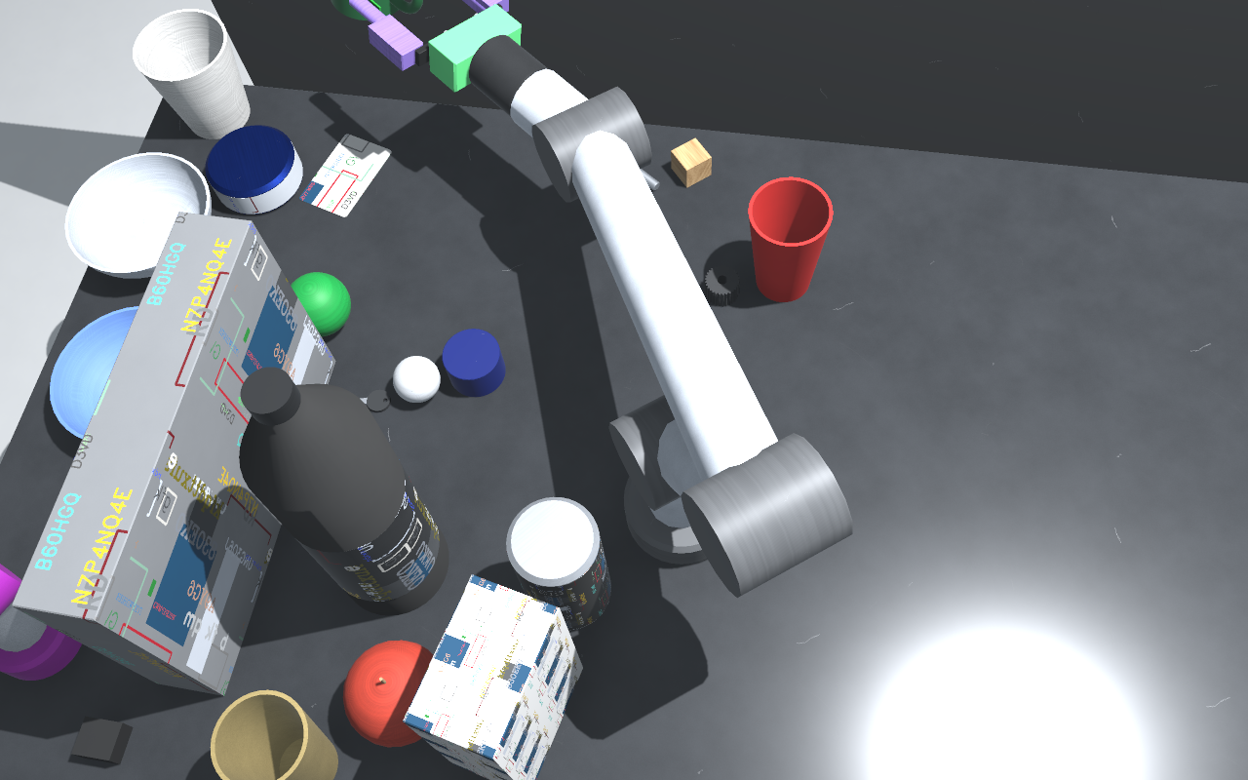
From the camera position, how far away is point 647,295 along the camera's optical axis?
0.790m

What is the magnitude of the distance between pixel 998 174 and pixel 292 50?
0.785 metres

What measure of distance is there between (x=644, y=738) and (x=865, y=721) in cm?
16.4

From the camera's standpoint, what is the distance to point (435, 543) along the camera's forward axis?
0.891 meters

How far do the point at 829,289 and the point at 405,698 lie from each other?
50.1cm

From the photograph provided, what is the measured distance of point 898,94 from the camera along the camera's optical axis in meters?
1.215

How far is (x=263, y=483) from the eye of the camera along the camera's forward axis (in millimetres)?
708

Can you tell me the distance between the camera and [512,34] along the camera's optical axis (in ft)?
3.258

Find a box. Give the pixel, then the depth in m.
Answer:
(497, 683), 0.727 m

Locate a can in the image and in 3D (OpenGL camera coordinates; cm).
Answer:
(561, 559), at (-4.4, -11.7, -80.6)

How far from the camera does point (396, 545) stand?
81.6 cm

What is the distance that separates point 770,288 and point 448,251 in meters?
0.300

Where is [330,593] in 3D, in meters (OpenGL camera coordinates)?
(-0.236, -0.163, -0.933)

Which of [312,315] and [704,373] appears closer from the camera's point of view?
[704,373]

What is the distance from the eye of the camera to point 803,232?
100.6 cm

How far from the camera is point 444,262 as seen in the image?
1069 millimetres

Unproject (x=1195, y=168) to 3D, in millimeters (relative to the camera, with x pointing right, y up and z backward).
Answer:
(608, 236, -1237)

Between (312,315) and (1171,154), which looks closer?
(312,315)
